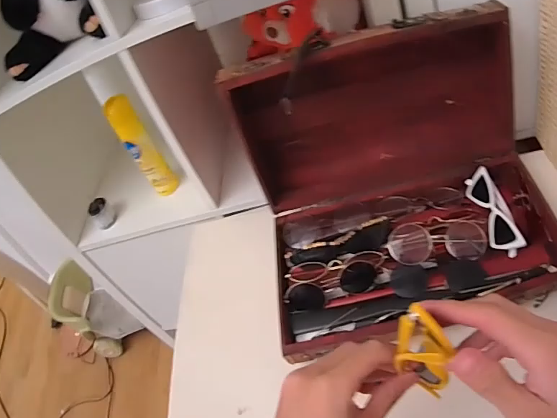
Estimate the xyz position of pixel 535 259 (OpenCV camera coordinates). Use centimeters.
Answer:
(31.4, 6.6, 47.6)

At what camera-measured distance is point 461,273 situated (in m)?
0.498

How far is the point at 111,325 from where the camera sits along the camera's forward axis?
1464mm

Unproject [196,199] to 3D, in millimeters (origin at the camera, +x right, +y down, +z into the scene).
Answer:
(-146, -15, 770)

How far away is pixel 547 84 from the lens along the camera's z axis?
53.7 cm

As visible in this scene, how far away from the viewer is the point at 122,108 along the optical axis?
731mm

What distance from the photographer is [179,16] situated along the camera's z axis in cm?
51.1

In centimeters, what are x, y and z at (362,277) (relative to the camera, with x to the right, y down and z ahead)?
(10.3, 8.6, 53.7)

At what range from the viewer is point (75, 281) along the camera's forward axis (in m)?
1.466

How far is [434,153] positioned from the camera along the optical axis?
0.611m

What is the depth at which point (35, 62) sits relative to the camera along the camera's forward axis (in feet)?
1.992

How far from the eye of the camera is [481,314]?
0.737 feet
